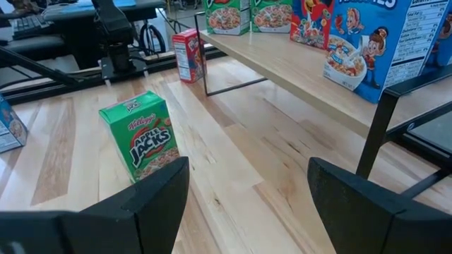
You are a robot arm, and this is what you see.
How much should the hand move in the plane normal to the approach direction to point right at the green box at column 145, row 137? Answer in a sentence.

To center the green box at column 145, row 137 on the tool axis, the gripper moves 0.118 m to the left and 0.057 m down.

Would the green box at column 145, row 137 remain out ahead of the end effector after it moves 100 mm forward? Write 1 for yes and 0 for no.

1

